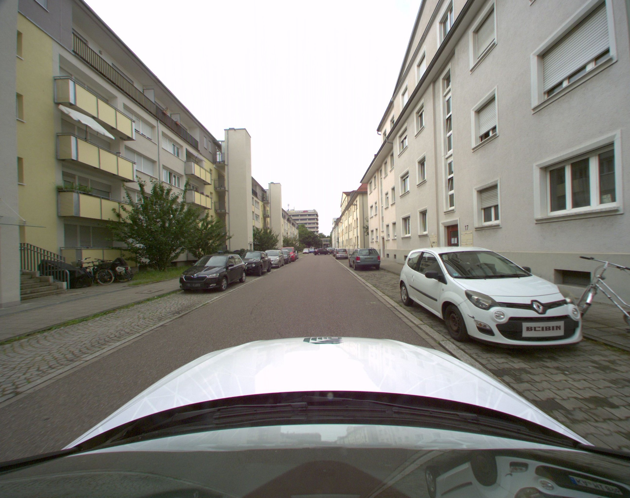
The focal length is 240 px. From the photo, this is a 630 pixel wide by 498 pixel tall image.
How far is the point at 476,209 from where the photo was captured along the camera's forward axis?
9.28m

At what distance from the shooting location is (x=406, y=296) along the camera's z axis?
19.8 ft

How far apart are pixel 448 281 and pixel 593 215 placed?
14.3 ft

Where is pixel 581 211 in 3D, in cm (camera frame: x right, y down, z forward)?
(609, -83, 547)

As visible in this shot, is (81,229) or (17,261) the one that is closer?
(17,261)

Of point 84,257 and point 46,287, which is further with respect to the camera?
point 84,257

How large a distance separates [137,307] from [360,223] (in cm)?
3395

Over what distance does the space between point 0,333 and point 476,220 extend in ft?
44.9

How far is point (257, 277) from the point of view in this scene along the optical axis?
14.6m

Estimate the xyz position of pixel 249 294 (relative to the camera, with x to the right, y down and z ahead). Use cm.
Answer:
(-256, 169, 866)

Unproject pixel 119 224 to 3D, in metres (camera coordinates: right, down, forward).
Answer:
(-12.85, -1.45, 15.15)

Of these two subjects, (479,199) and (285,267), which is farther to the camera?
(285,267)

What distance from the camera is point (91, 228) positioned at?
14.0 metres

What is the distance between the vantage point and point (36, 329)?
502 centimetres

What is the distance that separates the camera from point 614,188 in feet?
16.0

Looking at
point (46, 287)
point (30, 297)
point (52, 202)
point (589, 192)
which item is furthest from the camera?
point (52, 202)

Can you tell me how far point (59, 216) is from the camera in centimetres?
1162

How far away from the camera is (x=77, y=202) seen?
1185 centimetres

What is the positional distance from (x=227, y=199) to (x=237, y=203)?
4.11 feet

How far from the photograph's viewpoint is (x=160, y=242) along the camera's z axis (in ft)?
44.2

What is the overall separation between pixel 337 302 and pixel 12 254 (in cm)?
944

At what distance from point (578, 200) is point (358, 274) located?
9.01 meters

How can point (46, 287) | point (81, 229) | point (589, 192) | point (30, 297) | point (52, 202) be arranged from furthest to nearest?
point (81, 229), point (52, 202), point (46, 287), point (30, 297), point (589, 192)
